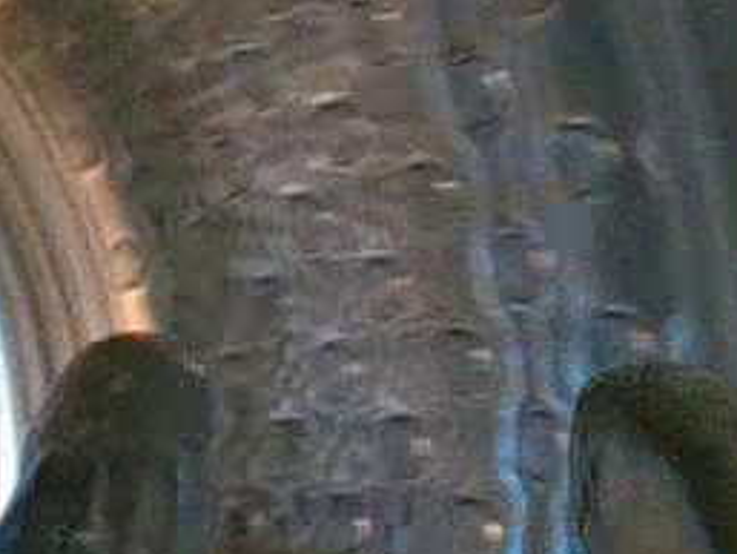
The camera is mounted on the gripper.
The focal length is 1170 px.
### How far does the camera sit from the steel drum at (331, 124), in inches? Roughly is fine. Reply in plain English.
The steel drum at (331, 124) sits about 16 inches away.

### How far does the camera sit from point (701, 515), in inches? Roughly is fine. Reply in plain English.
Point (701, 515) sits about 3 inches away.

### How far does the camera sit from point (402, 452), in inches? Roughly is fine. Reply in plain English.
Point (402, 452) sits about 16 inches away.

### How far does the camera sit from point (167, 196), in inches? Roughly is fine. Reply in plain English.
Point (167, 196) sits about 19 inches away.

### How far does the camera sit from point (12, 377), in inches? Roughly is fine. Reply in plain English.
Point (12, 377) sits about 20 inches away.

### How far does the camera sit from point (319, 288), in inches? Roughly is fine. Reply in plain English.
Point (319, 288) sits about 17 inches away.

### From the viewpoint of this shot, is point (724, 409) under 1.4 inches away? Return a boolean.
False

